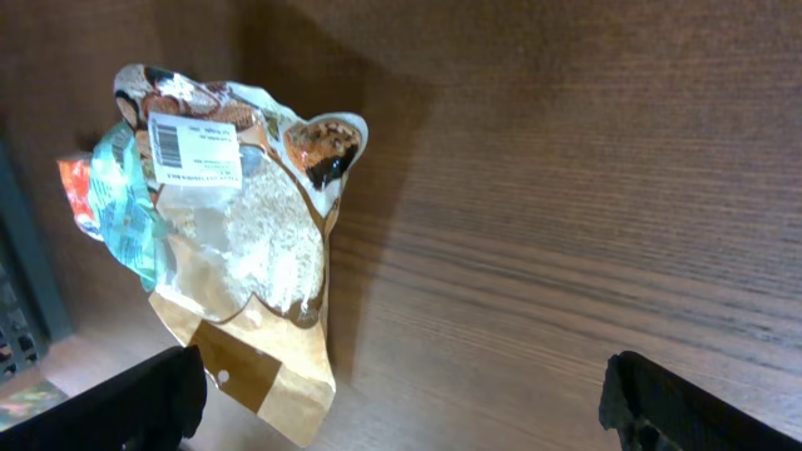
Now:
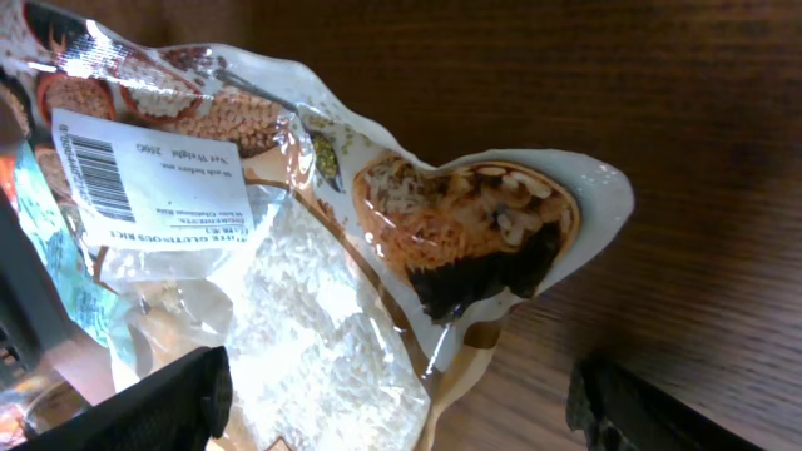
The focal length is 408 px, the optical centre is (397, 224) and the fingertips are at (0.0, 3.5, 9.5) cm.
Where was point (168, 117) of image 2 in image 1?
[204, 114]
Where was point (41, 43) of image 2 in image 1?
[150, 83]
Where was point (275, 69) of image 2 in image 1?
[252, 91]
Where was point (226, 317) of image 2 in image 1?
[223, 232]
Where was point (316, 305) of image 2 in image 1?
[271, 202]
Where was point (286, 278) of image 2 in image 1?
[257, 196]
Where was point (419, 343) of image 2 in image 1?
[313, 205]
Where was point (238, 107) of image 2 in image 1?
[236, 108]
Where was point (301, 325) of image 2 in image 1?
[264, 217]
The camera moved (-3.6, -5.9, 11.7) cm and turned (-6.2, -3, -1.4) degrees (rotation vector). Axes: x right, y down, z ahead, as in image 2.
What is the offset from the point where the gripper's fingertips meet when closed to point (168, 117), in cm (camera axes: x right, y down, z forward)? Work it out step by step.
Match in image 1: (204, 114)
Lens distortion: small
With the camera's turn undone = (204, 114) rotated by (6.2, 3, 1.4) degrees = (226, 64)
Parallax in x = 226 - 168 = 58 px
Pixels from centre = 226 - 397 = -171 px
Depth = (focal length * move right - pixels from centre * move ahead) / parallax = (408 * (-3.6) - (-171) * 11.7) / 58 = (-1468.8 - (-2000.7)) / 58 = 531.9 / 58 = 9.2 cm
Right of the camera = (x - centre x) * depth / focal length = (168 - 397) * 9.2 / 408 = -5.2 cm
Down from the camera = (y - centre y) * depth / focal length = (117 - 224) * 9.2 / 408 = -2.4 cm
Offset = (right, down, depth) - fingertips = (-5.2, -2.4, 9.2) - (0.0, 3.5, 9.5) = (-5.2, -5.9, -0.3) cm
Would the fingertips close on that exact spot? no
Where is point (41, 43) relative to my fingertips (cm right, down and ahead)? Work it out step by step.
Match in image 1: (150, 83)
Lens distortion: small
With the camera's turn undone = (150, 83) rotated by (6.2, 3, 1.4) degrees = (172, 31)
Parallax in x = 172 - 41 = 131 px
Pixels from centre = 172 - 397 = -225 px
Depth = (focal length * move right - pixels from centre * move ahead) / parallax = (408 * (-3.6) - (-225) * 11.7) / 131 = (-1468.8 - (-2632.5)) / 131 = 1163.7 / 131 = 8.9 cm
Right of the camera = (x - centre x) * depth / focal length = (41 - 397) * 8.9 / 408 = -7.8 cm
Down from the camera = (y - centre y) * depth / focal length = (43 - 224) * 8.9 / 408 = -3.9 cm
Offset = (right, down, depth) - fingertips = (-7.8, -3.9, 8.9) - (0.0, 3.5, 9.5) = (-7.8, -7.4, -0.6) cm
Would the fingertips close on that exact spot? no
